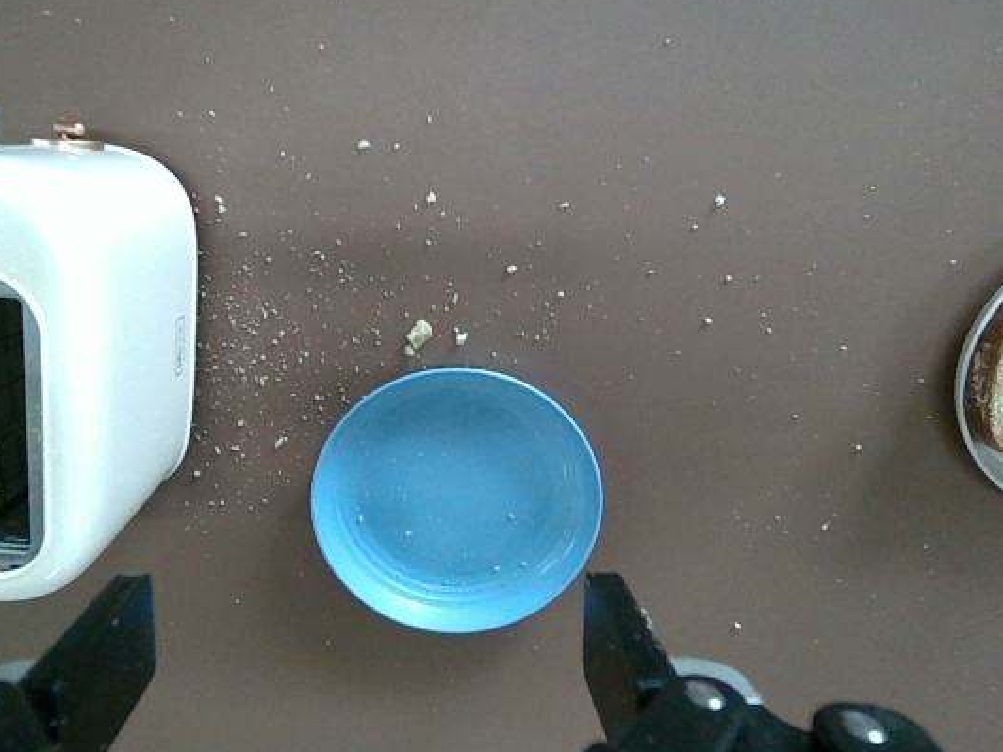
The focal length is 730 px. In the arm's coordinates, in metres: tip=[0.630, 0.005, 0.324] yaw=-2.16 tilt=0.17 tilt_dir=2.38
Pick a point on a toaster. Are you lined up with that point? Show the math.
Toaster: at (48, 249)
Where the gripper would land: (415, 280)
Gap right in the picture ≈ -0.157 m
Gap up in the picture ≈ 0.050 m
Picture right, in the arm's axes = (cos(yaw), sin(yaw)) = (cos(-2.16), sin(-2.16)) = (-0.556, -0.831)
Picture up, in the arm's axes = (-sin(yaw), cos(yaw)) = (0.831, -0.556)
Move = gap right * picture right + gap up * picture up = -0.157 * (-0.556, -0.831) + 0.050 * (0.831, -0.556) = (0.129, 0.103) m
New position = tip + move = (0.630, 0.005) + (0.129, 0.103) = (0.759, 0.108) m
Length of the move = sqrt(0.129^2 + 0.103^2) = 0.165 m
Lined up (within 0.02 m)? 0.165 >= 0.02, so no
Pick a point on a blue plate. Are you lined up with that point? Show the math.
Blue plate: at (459, 492)
Where the gripper would land: (415, 280)
Gap right in the picture ≈ 0.028 m
Gap up in the picture ≈ -0.151 m
Picture right, in the arm's axes = (cos(yaw), sin(yaw)) = (cos(-2.16), sin(-2.16)) = (-0.556, -0.831)
Picture up, in the arm's axes = (-sin(yaw), cos(yaw)) = (0.831, -0.556)
Move = gap right * picture right + gap up * picture up = 0.028 * (-0.556, -0.831) + (-0.151) * (0.831, -0.556) = (-0.141, 0.061) m
New position = tip + move = (0.630, 0.005) + (-0.141, 0.061) = (0.489, 0.066) m
Length of the move = sqrt((-0.141)^2 + 0.061^2) = 0.154 m
Lined up (within 0.02 m)? 0.154 >= 0.02, so no
